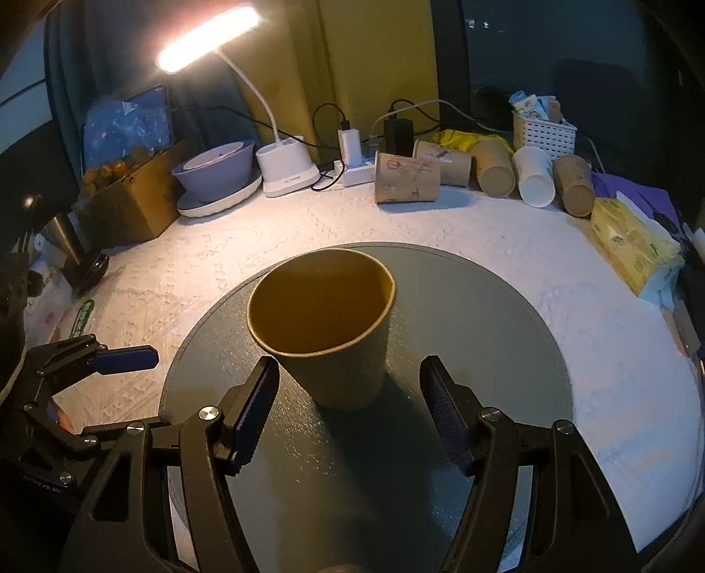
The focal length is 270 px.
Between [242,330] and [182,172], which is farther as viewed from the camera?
[182,172]

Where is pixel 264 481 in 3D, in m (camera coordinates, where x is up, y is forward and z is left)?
(-0.116, 0.128, 0.050)

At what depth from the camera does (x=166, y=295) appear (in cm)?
27.8

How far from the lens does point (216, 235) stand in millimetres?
360

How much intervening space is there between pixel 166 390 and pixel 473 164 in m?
0.463

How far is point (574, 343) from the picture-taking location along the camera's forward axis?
0.156 meters

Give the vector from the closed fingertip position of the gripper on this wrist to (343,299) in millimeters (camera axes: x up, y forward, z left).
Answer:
(30, 29, 3)

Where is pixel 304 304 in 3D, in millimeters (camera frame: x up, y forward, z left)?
(-9, 156, 25)

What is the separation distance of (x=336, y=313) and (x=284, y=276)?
0.041m

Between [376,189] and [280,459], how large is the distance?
0.300m

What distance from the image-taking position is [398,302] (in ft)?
0.718

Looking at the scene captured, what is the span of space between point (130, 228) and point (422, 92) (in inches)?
22.64

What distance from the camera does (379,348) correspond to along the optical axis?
0.388ft

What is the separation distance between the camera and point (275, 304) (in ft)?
0.464

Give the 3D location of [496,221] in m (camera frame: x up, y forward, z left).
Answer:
(0.083, 0.290, -0.182)

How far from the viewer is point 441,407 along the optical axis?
90 millimetres

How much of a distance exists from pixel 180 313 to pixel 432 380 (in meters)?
0.263

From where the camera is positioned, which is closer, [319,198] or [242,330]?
[242,330]

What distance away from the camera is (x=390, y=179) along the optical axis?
0.310 m

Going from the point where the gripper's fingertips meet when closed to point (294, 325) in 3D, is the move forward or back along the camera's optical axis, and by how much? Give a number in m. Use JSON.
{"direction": "forward", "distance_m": 0.026}

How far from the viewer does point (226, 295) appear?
260 millimetres

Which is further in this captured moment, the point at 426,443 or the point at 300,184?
the point at 300,184

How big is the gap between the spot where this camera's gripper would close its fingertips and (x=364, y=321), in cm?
3.8

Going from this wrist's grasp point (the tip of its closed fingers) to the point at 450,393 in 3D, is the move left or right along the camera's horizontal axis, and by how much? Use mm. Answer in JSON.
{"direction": "right", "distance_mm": 35}

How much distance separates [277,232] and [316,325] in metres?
0.212

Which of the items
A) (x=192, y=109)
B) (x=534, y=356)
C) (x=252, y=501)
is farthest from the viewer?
(x=192, y=109)

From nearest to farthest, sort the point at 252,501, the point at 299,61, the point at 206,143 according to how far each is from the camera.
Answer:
the point at 252,501 → the point at 299,61 → the point at 206,143
